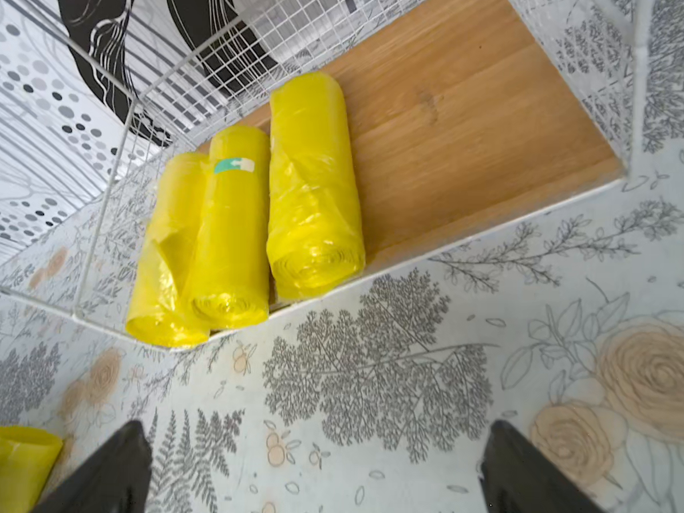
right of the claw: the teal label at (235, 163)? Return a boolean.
false

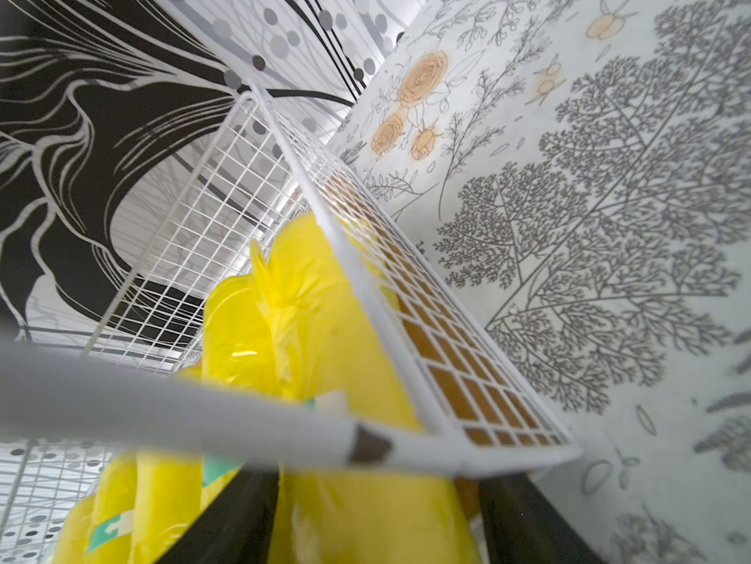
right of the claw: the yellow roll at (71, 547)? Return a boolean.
false

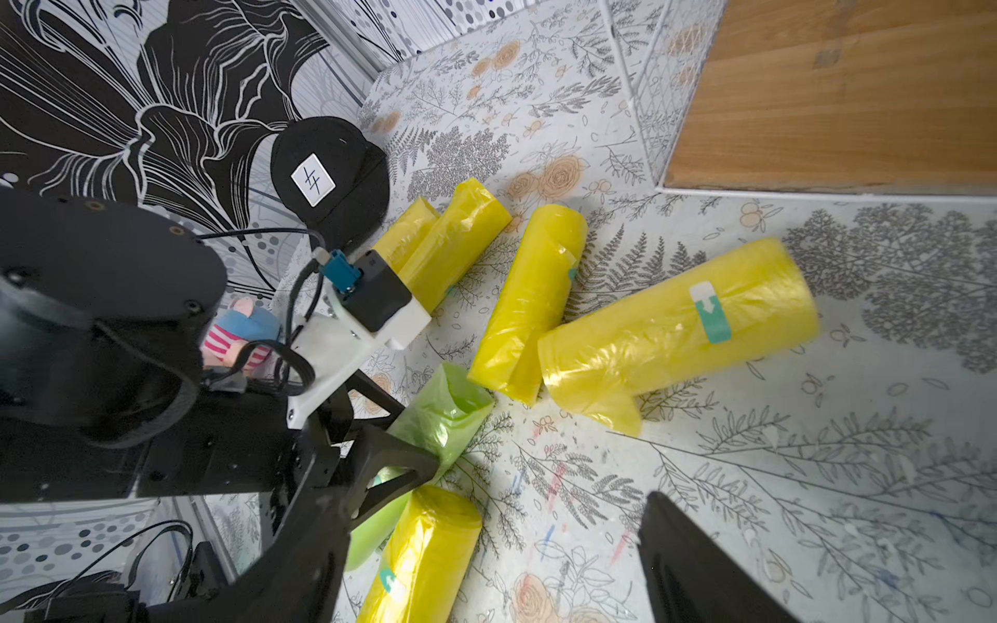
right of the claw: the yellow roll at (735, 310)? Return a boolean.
true

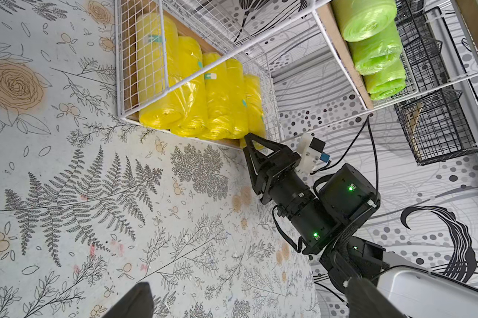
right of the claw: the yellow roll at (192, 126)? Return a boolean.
false

